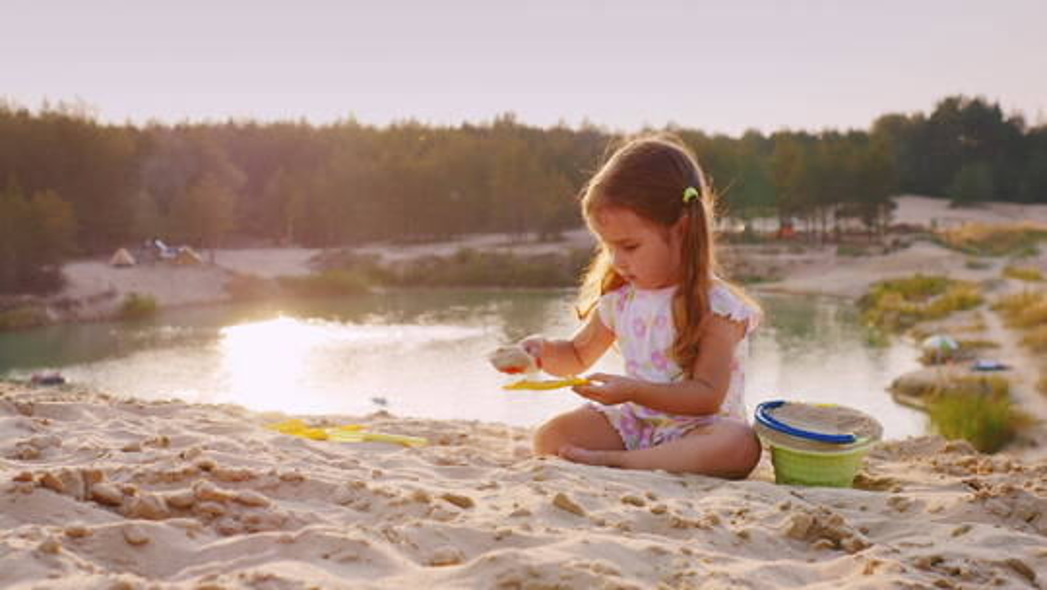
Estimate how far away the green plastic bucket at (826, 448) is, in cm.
274.4
